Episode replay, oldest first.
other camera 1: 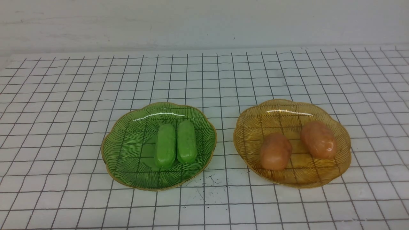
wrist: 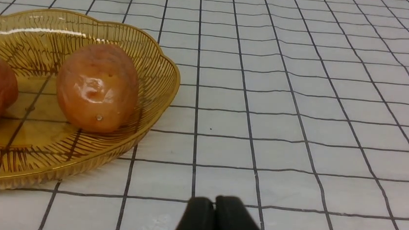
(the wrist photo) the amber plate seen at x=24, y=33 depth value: 43.4cm
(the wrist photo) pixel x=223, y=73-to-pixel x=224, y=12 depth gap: 14.1cm
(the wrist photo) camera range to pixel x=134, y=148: 35.0cm
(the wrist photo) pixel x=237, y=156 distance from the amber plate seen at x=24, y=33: 24.5cm
